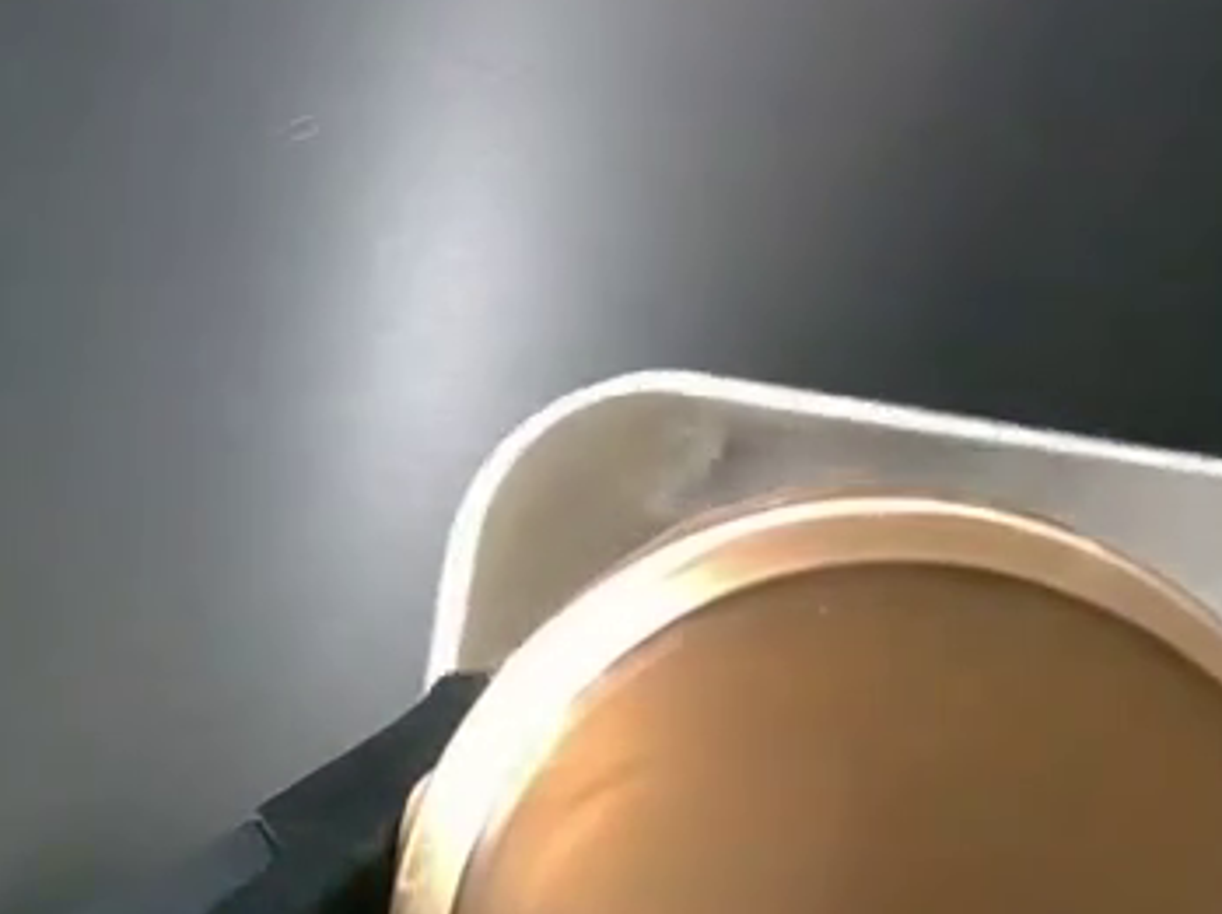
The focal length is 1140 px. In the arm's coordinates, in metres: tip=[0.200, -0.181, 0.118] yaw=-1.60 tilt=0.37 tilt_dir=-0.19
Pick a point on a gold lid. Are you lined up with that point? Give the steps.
Gold lid: pixel (887, 807)
Spot straight below the gripper: (825, 730)
Offset right in the image ≈ -0.002 m
Offset up in the image ≈ 0.001 m
Image right, in the arm's axes = (cos(yaw), sin(yaw)) = (cos(-1.60), sin(-1.60)) = (-0.029, -1.000)
Image up, in the arm's axes = (-sin(yaw), cos(yaw)) = (1.000, -0.029)
Move = offset right × image right + offset up × image up = -0.002 × (-0.029, -1.000) + 0.001 × (1.000, -0.029) = (0.001, 0.002) m
Target = tip + move = (0.200, -0.181) + (0.001, 0.002) = (0.201, -0.179) m
Length of the move = √(0.001² + 0.002²) = 0.002 m
Lined up (within 0.02 m)? 0.002 < 0.02, so yes
